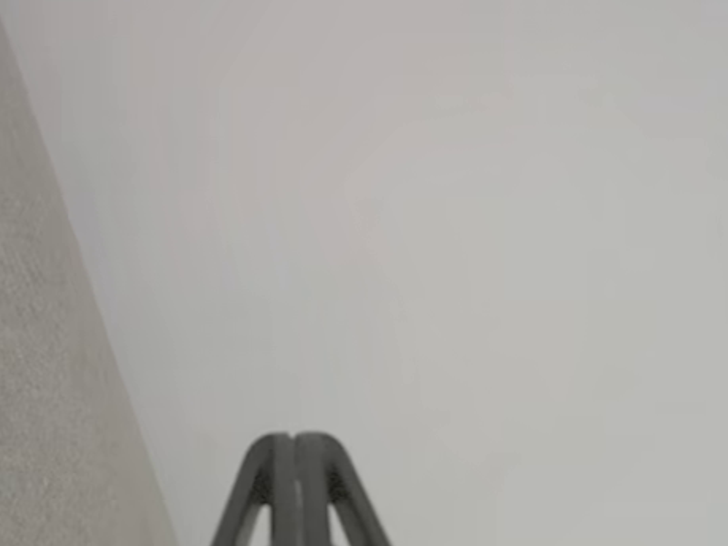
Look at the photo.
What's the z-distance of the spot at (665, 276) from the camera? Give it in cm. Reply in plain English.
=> Its depth is about 59 centimeters.
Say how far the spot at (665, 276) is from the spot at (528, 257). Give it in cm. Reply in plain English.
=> Somewhere around 10 centimeters.
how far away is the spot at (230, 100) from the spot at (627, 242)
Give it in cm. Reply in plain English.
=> Approximately 30 centimeters.
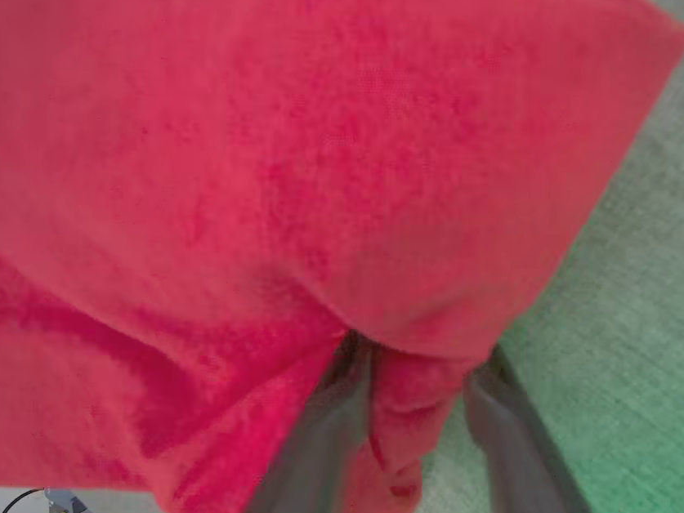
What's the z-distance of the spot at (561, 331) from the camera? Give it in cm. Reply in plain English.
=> Its depth is about 8 centimeters.
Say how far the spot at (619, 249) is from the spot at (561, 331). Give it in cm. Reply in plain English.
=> Somewhere around 2 centimeters.
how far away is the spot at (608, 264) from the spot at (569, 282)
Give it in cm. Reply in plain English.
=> Approximately 1 centimeter.
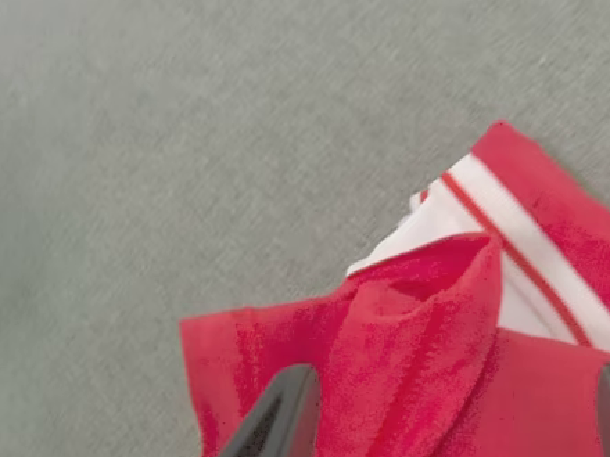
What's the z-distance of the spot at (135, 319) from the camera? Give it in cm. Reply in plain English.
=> Its depth is about 30 centimeters.
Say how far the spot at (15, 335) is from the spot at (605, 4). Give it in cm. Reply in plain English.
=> Somewhere around 29 centimeters.
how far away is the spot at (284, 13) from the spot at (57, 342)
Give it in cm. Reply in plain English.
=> Approximately 18 centimeters.
